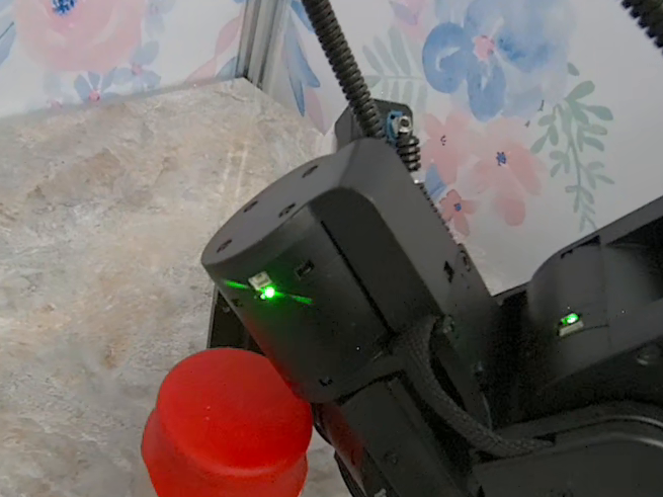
Prompt: Looking at this photo, what's the depth of point (206, 164)?
Response: 65.0cm

Prompt: Distance of point (576, 325) relative to point (77, 190)?
Response: 46.1cm

Prompt: Taking 30cm as the threshold, is point (591, 28) beyond it from the camera? Return a boolean.
Response: true

Prompt: Which is further into the scene, point (339, 226) or point (197, 5)?
Response: point (197, 5)

Prompt: Is point (77, 190) more distant from the camera than 100cm? Return a boolean.
Response: false

Prompt: Estimate the distance that separates point (591, 28) and point (60, 427).
Response: 51.5cm

